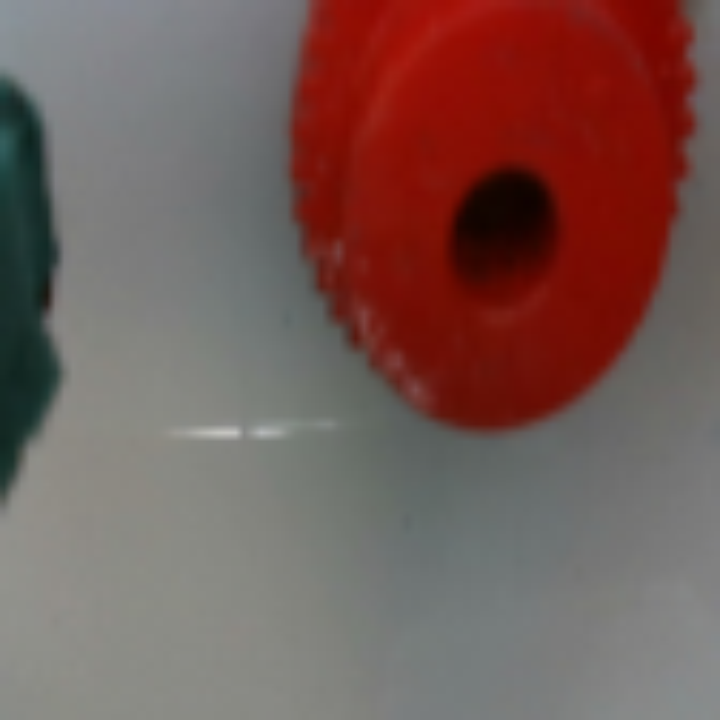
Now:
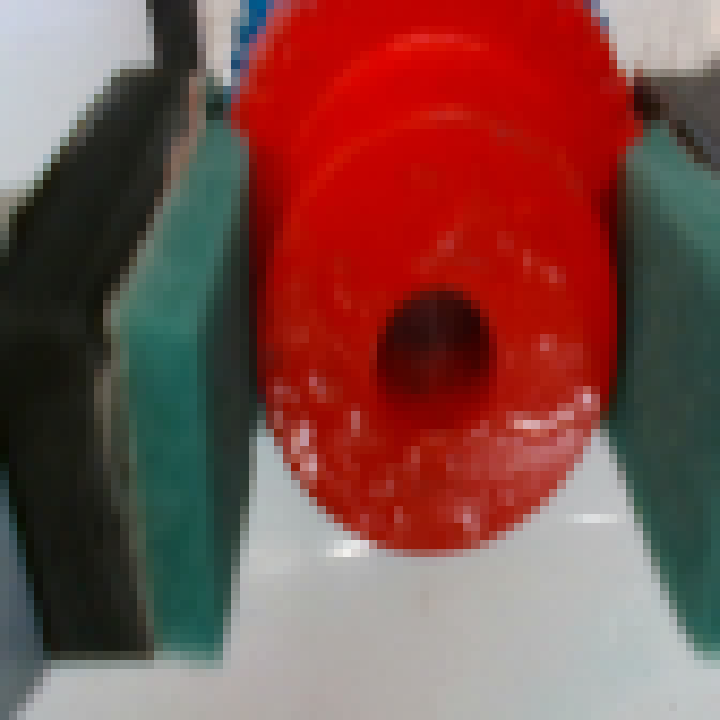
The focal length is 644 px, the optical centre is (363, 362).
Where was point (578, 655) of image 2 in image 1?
out of view
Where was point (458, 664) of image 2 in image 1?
out of view
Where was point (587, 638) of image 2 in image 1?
out of view
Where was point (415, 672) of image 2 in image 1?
out of view
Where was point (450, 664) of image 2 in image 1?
out of view
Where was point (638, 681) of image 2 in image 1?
out of view
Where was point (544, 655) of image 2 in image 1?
out of view
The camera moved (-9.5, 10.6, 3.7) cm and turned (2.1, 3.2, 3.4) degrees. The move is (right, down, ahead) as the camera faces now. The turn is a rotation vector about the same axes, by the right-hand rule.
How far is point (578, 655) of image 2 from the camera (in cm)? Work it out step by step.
In image 1: out of view, so can't triangulate
Depth ≈ 40.9 cm
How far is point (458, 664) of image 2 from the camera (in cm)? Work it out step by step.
In image 1: out of view, so can't triangulate
Depth ≈ 41.3 cm
